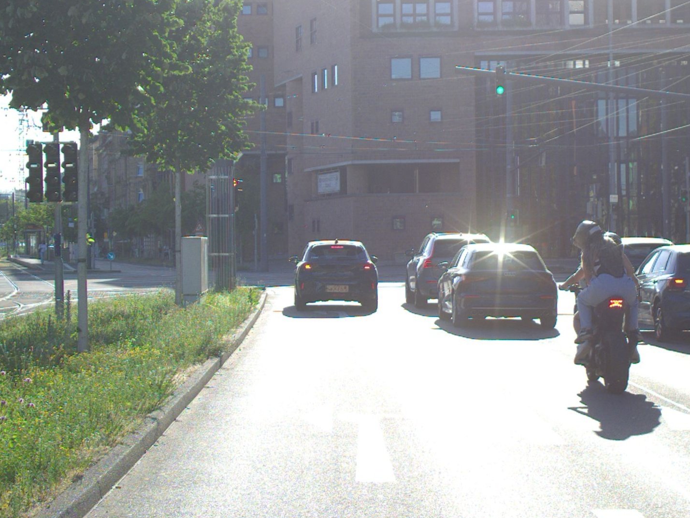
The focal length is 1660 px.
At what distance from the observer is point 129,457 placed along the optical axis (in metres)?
10.6

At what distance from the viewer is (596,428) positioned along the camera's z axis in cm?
1342

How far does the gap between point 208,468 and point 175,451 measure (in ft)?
3.60

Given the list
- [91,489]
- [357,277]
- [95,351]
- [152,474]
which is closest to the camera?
[91,489]

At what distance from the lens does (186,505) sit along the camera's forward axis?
9.41m

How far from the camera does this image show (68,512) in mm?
8519

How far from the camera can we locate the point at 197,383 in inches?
622

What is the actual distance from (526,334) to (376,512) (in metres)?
16.8

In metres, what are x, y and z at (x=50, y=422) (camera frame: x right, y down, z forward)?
(-1.90, 1.05, 10.72)

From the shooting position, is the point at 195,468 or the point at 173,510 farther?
the point at 195,468

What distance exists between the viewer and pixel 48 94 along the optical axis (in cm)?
1724

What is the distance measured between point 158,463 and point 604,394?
21.0 feet

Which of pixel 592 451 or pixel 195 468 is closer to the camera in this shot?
pixel 195 468

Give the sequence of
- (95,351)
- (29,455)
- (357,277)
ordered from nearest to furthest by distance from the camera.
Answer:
(29,455), (95,351), (357,277)

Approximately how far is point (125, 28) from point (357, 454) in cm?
699

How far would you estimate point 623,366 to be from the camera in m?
15.8

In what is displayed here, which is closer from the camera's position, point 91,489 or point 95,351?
point 91,489

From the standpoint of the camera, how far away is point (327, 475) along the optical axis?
35.1ft

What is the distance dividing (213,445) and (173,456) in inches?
31.6

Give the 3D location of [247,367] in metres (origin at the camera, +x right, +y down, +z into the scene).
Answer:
(-1.13, 1.24, 19.15)

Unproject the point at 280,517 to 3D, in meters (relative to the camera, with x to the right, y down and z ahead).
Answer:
(-0.36, 1.42, 9.13)

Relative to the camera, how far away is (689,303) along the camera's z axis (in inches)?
952

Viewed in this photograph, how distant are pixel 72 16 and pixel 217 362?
161 inches
